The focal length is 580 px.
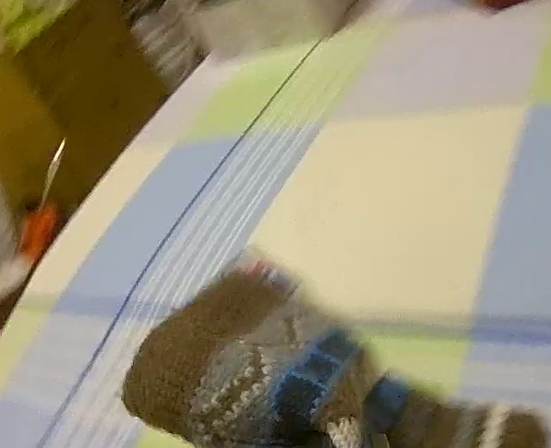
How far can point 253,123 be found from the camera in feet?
1.538

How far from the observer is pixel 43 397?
33.1 cm

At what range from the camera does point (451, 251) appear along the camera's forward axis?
0.278 meters

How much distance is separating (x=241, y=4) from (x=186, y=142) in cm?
15.3

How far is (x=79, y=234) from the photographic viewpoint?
46.0cm

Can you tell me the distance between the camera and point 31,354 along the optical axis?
0.373 metres

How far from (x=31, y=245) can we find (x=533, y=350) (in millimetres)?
963

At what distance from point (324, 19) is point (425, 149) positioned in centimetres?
23.9

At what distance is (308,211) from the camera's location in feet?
1.149

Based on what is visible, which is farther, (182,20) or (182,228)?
(182,20)

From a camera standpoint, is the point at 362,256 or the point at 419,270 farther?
the point at 362,256

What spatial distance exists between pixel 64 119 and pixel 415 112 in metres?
0.884

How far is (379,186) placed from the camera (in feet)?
1.115

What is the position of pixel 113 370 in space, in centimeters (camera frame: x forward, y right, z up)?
(32.2, -9.3, -8.0)

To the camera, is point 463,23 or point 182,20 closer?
point 463,23

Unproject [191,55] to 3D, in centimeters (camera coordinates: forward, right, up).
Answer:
(149.8, -22.4, 43.9)

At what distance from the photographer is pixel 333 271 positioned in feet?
0.994

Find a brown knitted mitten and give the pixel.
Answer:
[251, 376]
